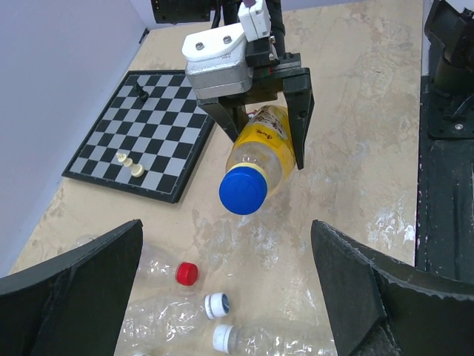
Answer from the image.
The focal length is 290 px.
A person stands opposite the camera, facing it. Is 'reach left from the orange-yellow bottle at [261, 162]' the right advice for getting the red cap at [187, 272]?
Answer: No
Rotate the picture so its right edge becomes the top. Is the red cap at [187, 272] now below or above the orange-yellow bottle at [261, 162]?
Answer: Below
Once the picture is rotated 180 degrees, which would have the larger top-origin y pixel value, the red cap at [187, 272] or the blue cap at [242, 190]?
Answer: The blue cap
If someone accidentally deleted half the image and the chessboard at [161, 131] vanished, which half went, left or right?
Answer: Left
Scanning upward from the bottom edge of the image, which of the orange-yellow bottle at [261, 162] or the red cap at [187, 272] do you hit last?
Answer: The orange-yellow bottle
